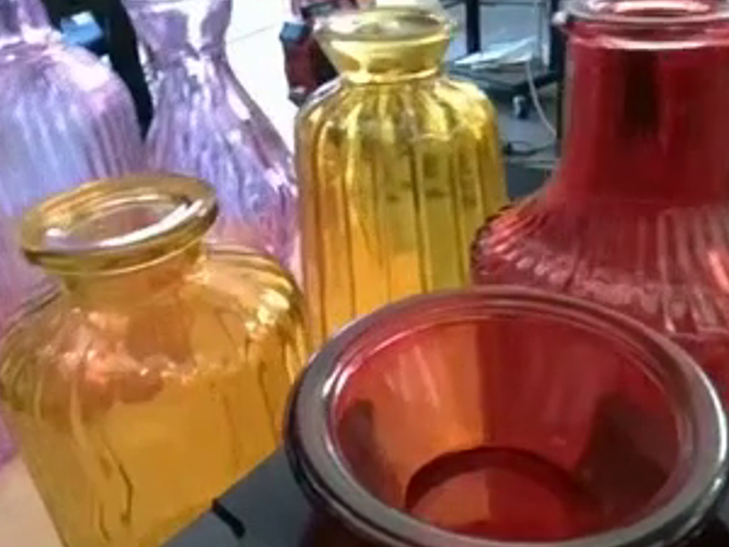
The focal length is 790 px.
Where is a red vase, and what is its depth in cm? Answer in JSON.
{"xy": [513, 441], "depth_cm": 9.6}
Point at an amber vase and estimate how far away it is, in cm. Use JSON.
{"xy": [144, 361], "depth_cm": 14.1}
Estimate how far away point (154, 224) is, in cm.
14.2
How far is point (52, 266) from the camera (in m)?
0.14
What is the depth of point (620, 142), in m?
0.13
